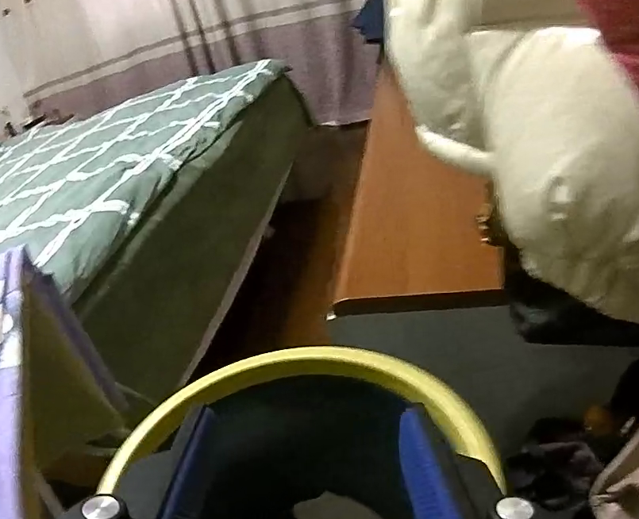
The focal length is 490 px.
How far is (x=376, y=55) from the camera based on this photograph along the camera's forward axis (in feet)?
8.46

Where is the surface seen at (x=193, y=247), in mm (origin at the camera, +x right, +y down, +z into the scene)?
(-300, -31, 1139)

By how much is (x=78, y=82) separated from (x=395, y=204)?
119.66 inches

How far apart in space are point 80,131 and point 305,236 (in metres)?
1.14

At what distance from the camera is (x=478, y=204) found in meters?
0.69

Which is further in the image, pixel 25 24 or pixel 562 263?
pixel 25 24

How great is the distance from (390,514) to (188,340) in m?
0.78

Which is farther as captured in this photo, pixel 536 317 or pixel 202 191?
pixel 202 191

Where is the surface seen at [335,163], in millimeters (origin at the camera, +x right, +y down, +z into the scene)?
(82, -488, 2458)

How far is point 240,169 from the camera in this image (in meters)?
1.44

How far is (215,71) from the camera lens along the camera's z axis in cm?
279.9

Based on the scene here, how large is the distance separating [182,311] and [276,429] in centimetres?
76.1

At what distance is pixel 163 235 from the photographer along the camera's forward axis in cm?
102.9

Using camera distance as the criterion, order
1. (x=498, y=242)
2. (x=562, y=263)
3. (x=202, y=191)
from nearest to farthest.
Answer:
(x=562, y=263), (x=498, y=242), (x=202, y=191)

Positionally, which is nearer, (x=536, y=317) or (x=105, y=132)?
(x=536, y=317)

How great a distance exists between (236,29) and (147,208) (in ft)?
6.81

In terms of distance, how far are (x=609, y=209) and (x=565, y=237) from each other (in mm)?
28

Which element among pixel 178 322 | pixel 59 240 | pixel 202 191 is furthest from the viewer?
pixel 202 191

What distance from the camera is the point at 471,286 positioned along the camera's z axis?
1.779 feet

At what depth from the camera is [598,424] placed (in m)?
0.37

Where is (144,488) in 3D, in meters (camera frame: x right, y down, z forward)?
(-0.033, 0.043, 0.081)

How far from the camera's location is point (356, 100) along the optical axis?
8.971ft

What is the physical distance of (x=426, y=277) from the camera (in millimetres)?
579
